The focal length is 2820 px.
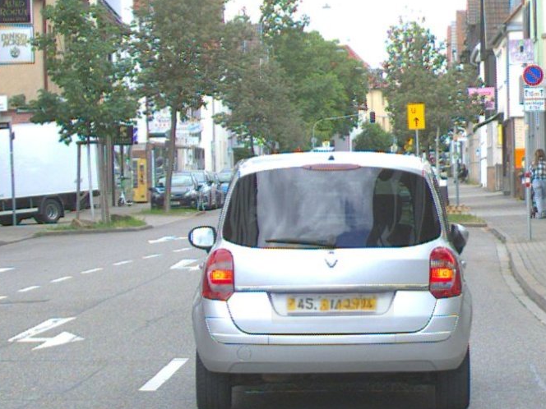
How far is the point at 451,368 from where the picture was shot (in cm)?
1605

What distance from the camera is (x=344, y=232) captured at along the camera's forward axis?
632 inches

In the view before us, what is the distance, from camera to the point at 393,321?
52.7 ft

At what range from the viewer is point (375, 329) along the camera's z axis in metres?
15.9

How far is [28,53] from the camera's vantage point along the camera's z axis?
7832 cm

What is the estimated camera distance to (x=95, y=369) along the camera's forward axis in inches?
851

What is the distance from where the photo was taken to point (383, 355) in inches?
627

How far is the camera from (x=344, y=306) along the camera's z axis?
52.4ft
